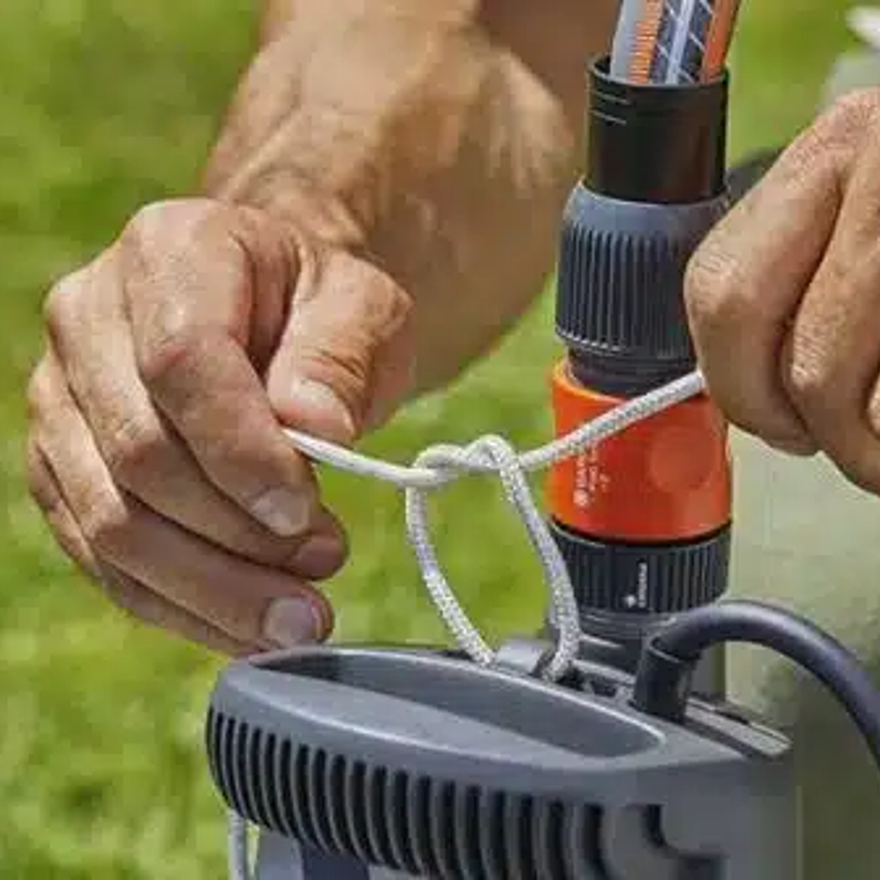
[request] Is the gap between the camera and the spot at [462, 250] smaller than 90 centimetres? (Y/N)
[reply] N
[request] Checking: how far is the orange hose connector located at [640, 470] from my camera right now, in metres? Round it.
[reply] approx. 1.05 metres
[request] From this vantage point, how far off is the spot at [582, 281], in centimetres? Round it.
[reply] approx. 104 centimetres
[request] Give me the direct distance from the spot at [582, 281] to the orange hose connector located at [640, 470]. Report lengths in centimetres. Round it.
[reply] approx. 5 centimetres
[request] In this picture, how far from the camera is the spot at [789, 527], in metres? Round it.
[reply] approx. 1.39 metres
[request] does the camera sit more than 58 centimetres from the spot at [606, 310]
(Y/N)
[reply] Y
